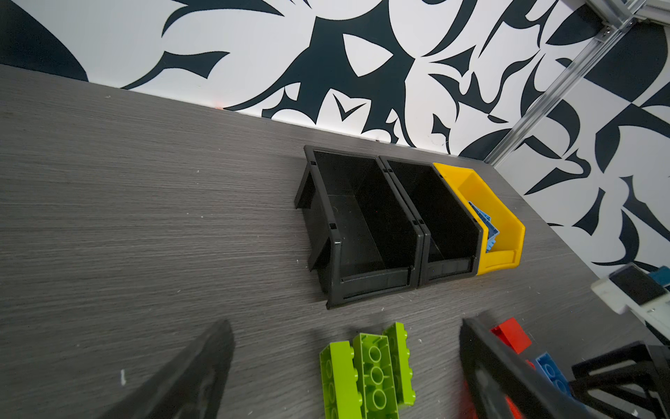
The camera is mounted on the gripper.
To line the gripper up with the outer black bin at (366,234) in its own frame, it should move 4 centimeters to the right and 11 centimeters down.
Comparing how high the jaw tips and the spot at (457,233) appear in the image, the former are lower.
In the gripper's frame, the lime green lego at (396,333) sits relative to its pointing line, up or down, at 13 centimeters down.
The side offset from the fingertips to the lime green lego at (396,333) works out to 6 centimeters to the right.
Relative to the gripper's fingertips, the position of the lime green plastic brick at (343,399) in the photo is lower.
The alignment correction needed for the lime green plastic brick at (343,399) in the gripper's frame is 0 centimeters to the right and 12 centimeters down.
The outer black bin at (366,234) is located 26 centimeters from the end effector's fingertips.
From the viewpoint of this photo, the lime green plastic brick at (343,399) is 18 centimeters away.
